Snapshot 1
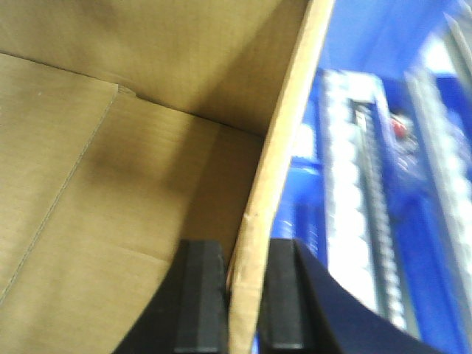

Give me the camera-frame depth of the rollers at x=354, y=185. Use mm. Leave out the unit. 451
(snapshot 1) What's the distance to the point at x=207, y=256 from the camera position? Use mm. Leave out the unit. 96
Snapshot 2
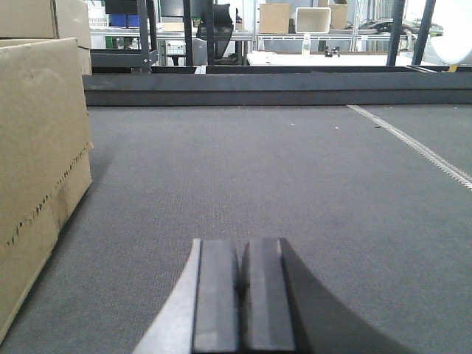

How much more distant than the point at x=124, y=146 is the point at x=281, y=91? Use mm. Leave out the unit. 274
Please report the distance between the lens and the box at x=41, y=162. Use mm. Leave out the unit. 335
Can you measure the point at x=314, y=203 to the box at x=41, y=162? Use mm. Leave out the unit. 320
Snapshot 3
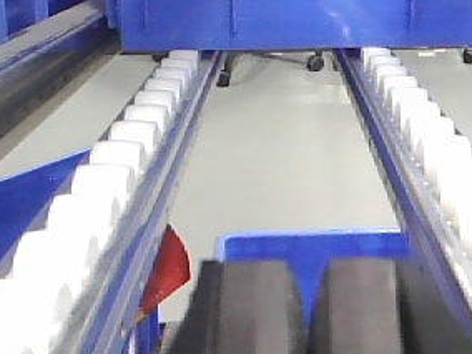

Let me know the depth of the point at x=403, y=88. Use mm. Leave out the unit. 481
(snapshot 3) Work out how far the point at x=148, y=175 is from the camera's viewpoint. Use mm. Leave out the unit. 386
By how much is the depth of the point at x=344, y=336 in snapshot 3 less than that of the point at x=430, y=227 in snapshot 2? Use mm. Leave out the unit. 335
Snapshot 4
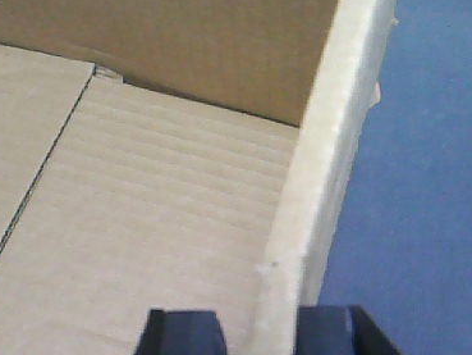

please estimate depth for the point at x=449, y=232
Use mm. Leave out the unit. 567
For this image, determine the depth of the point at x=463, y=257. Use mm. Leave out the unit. 554
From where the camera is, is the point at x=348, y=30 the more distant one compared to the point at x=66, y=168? No
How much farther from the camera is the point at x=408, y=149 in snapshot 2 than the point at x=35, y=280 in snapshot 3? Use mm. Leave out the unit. 403
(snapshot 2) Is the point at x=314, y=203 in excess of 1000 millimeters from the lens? No
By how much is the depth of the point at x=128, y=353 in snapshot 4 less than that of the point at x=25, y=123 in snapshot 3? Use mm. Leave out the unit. 187
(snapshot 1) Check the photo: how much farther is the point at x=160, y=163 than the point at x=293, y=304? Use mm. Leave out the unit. 235
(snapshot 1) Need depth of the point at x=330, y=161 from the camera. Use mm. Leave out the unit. 460
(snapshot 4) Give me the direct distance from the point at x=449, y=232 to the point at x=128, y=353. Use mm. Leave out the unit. 372
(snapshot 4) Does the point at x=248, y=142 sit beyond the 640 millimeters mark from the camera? No
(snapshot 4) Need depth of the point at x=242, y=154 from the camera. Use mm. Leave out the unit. 340
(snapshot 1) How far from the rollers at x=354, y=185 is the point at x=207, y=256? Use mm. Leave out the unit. 387
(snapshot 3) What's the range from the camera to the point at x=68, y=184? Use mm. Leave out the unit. 361
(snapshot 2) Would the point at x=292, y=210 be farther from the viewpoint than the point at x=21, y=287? Yes
